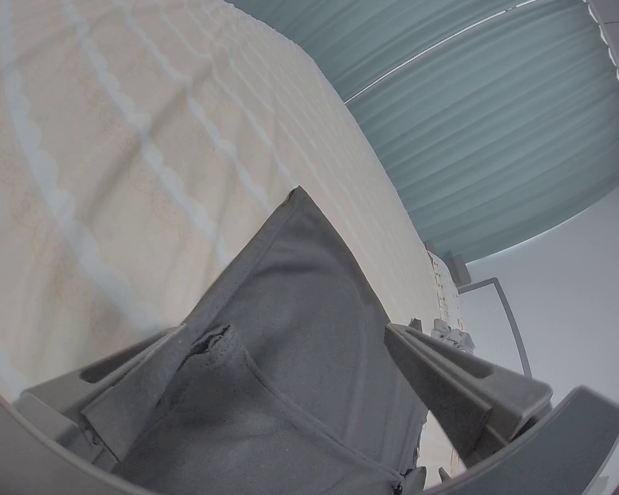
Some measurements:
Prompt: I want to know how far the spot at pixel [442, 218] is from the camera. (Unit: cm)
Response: Around 167.2 cm

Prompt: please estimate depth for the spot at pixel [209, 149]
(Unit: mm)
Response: Around 169 mm

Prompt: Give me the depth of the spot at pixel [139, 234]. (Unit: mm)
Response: Around 105 mm

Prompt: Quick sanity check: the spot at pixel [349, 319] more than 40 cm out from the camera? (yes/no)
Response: No

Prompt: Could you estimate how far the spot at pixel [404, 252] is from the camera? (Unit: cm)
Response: Around 71.2 cm

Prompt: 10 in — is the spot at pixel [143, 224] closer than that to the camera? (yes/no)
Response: Yes

